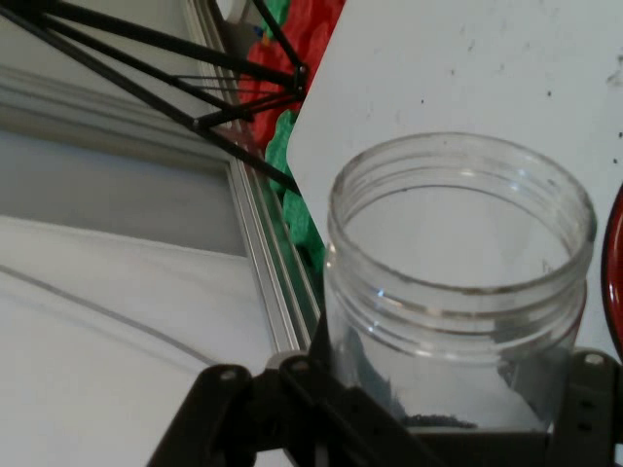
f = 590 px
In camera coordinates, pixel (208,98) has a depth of 40.0 inches.
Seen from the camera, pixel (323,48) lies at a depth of 34.6 inches.
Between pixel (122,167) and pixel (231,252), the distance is 9.9 inches.
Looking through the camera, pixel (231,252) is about 36.3 inches away.
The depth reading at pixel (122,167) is 39.3 inches.
